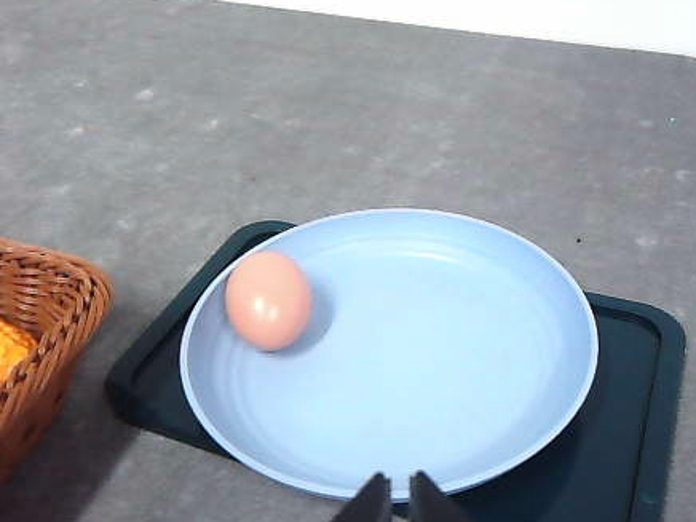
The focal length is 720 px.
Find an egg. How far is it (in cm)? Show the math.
Pixel: (267, 297)
Endpoints: (268, 251), (268, 350)
Size in pixels = 350 - 251 = 99 px
Real size ≈ 5.1 cm
Distance from the camera = focal length · real size / size in pixels = 720 · 5.1 / 99 = 37.1 cm
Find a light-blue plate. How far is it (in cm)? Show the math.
Pixel: (441, 361)
Endpoints: (181, 355), (596, 355)
Size in pixels = 596 - 181 = 415 px
Real size ≈ 19.3 cm
Distance from the camera = focal length · real size / size in pixels = 720 · 19.3 / 415 = 33.5 cm
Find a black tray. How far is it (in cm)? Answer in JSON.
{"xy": [580, 506], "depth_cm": 31.1}
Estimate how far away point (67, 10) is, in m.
0.741
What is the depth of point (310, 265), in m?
0.409
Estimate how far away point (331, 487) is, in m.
0.286
